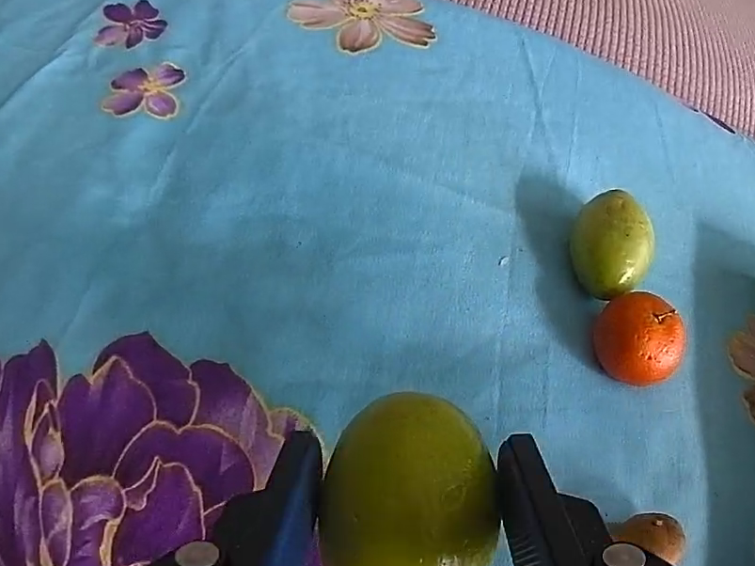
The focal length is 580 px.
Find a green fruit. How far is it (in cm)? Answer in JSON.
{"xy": [411, 479], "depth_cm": 10.3}
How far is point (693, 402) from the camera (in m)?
0.224
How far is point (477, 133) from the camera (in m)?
0.278
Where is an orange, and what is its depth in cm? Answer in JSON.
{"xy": [636, 335], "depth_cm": 20.7}
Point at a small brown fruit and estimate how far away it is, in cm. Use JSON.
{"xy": [656, 534], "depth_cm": 16.7}
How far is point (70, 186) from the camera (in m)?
0.206
